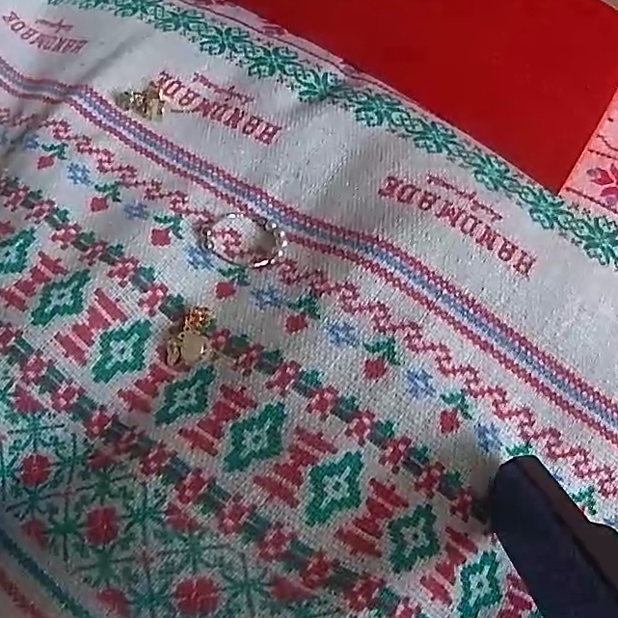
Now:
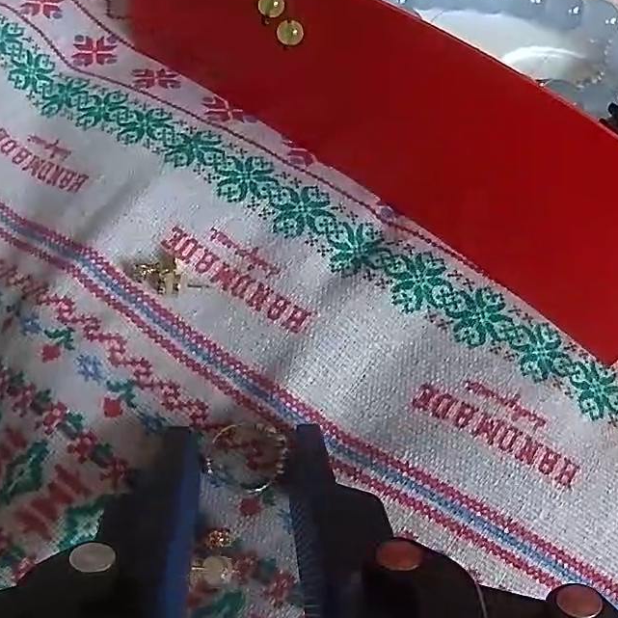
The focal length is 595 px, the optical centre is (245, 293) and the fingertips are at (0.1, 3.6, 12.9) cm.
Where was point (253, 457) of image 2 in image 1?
[230, 245]
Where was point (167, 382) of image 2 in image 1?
[150, 181]
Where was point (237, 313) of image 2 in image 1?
[215, 131]
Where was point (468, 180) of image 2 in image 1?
[415, 33]
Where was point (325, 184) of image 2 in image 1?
[294, 46]
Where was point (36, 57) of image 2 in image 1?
out of view
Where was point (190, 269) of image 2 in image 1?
[174, 102]
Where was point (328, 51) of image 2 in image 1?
out of view
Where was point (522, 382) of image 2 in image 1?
[476, 185]
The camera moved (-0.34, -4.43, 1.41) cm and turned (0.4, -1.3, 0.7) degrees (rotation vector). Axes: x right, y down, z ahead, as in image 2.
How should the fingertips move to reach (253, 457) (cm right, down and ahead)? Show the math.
In image 1: (230, 245)
Lens distortion: small
Without the rotation = (230, 245) rotated by (-0.4, 1.3, -0.7) degrees = (243, 249)
Disparity in y = 249 − 457 = -208 px
Pixels from centre = 249 − 293 = -44 px
Depth = (focal length × move down − pixels from centre × move ahead) ÷ disparity = (595 × (-4.43) − (-44) × 1.41) ÷ (-208) = (-2635.85 − (-62.04)) ÷ (-208) = -2573.81 ÷ (-208) = 12.4 cm
Right of the camera = (x − centre x) × depth ÷ focal length = (253 − 245) × 12.4 ÷ 595 = 0.2 cm
Down from the camera = (y − centre y) × depth ÷ focal length = (457 − 293) × 12.4 ÷ 595 = 3.4 cm
Offset = (right, down, depth) − fingertips = (0.2, 3.4, 12.4) − (0.1, 3.6, 12.9) = (0.1, -0.2, -0.5) cm
If I closed now, would that point be between the fingertips? yes
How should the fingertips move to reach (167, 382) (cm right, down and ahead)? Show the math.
In image 1: (150, 181)
Lens distortion: small
Without the rotation = (150, 181) rotated by (-0.4, 1.3, -0.7) degrees = (163, 187)
Disparity in y = 187 − 382 = -195 px
Pixels from centre = 187 − 293 = -106 px
Depth = (focal length × move down − pixels from centre × move ahead) ÷ disparity = (595 × (-4.43) − (-106) × 1.41) ÷ (-195) = (-2635.85 − (-149.46)) ÷ (-195) = -2486.39 ÷ (-195) = 12.8 cm
Right of the camera = (x − centre x) × depth ÷ focal length = (167 − 245) × 12.8 ÷ 595 = -1.7 cm
Down from the camera = (y − centre y) × depth ÷ focal length = (382 − 293) × 12.8 ÷ 595 = 1.9 cm
Offset = (right, down, depth) − fingertips = (-1.7, 1.9, 12.8) − (0.1, 3.6, 12.9) = (-1.8, -1.7, -0.1) cm
If I closed now, would that point be between the fingertips? maybe
